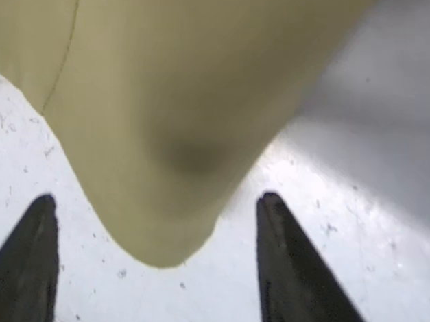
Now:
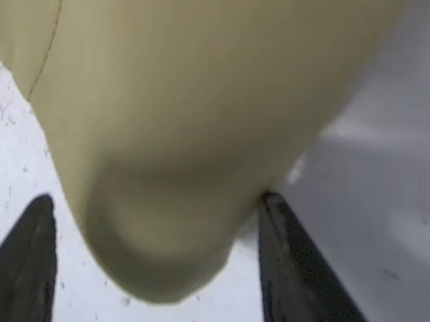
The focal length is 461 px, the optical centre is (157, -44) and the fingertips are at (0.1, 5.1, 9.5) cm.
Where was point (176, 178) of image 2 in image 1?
[171, 170]
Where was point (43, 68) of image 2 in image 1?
[55, 85]
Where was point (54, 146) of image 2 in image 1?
[67, 148]
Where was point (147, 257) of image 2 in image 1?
[148, 233]
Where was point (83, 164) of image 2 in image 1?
[97, 160]
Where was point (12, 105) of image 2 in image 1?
[12, 114]
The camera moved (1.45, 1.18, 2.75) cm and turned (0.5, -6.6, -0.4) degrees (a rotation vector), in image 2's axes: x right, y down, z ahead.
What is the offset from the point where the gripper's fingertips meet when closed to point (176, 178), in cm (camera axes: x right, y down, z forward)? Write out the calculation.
Match in image 1: (171, 170)
Lens distortion: small
With the camera's turn undone = (171, 170) rotated by (-0.5, 6.6, 0.4) degrees = (223, 177)
Disparity in x = 223 − 176 = 47 px
Pixels from centre = 223 − 157 = 66 px
Depth = (focal length × move right − pixels from centre × move ahead) ÷ disparity = (461 × 1.45 − 66 × 2.75) ÷ 47 = (668.45 − 181.5) ÷ 47 = 486.95 ÷ 47 = 10.4 cm
Right of the camera ≈ 0.4 cm
Down from the camera ≈ 4.6 cm
From the fingertips = (right, down, depth) − fingertips = (0.4, 4.6, 10.4) − (0.1, 5.1, 9.5) = (0.3, -0.5, 0.9) cm
Between the fingers? maybe
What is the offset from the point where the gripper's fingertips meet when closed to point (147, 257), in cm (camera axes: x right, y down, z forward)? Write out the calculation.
Match in image 1: (148, 233)
Lens distortion: small
With the camera's turn undone = (148, 233) rotated by (-0.5, 6.6, 0.4) degrees = (199, 240)
Disparity in x = 199 − 147 = 52 px
Pixels from centre = 199 − 157 = 42 px
Depth = (focal length × move right − pixels from centre × move ahead) ÷ disparity = (461 × 1.45 − 42 × 2.75) ÷ 52 = (668.45 − 115.5) ÷ 52 = 552.95 ÷ 52 = 10.6 cm
Right of the camera ≈ -0.2 cm
Down from the camera ≈ 6.5 cm
From the fingertips = (right, down, depth) − fingertips = (-0.2, 6.5, 10.6) − (0.1, 5.1, 9.5) = (-0.3, 1.4, 1.1) cm
Between the fingers? maybe
